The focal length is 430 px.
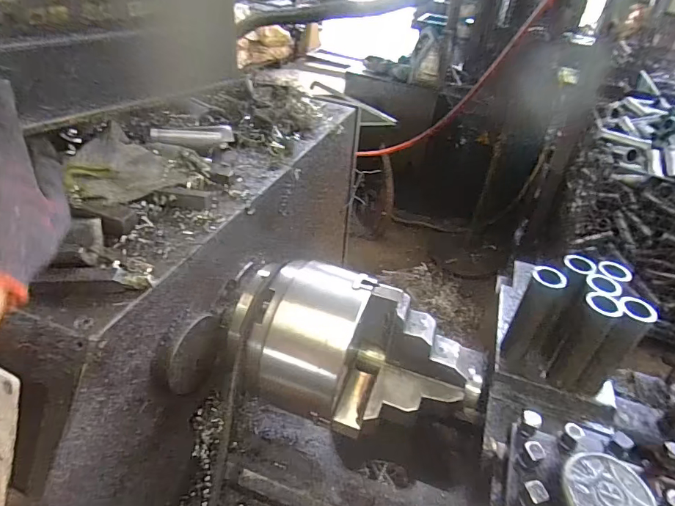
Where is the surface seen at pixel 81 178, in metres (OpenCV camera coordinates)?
(-0.277, -0.081, 0.482)

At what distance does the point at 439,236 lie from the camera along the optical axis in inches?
99.96

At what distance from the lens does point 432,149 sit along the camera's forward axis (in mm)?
2396

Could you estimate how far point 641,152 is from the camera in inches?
61.05

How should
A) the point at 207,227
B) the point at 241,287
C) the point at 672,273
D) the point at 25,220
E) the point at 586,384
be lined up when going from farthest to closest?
1. the point at 672,273
2. the point at 586,384
3. the point at 241,287
4. the point at 207,227
5. the point at 25,220

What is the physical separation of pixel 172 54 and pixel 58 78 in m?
0.140

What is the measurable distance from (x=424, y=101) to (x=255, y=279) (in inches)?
75.01

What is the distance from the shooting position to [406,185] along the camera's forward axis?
101.26 inches

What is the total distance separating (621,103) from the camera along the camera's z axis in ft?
6.204

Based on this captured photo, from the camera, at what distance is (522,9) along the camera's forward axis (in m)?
1.964

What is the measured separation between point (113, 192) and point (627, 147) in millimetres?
1765

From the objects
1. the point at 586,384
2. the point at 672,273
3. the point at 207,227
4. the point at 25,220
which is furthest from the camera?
the point at 672,273

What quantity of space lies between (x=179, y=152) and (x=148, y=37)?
13.6 cm

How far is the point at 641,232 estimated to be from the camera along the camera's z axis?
1.578 m

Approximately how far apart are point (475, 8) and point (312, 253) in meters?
1.966

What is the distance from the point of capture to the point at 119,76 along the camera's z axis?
514mm

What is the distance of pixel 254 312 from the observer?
1.758 ft

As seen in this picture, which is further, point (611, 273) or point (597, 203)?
point (597, 203)

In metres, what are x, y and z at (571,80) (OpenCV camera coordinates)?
(1.059, -0.783, 1.860)

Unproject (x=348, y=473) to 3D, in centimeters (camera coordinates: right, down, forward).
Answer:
(1.6, 31.8, 61.3)

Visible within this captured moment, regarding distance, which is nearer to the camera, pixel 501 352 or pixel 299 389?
pixel 299 389

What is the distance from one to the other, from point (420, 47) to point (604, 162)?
1.096 metres
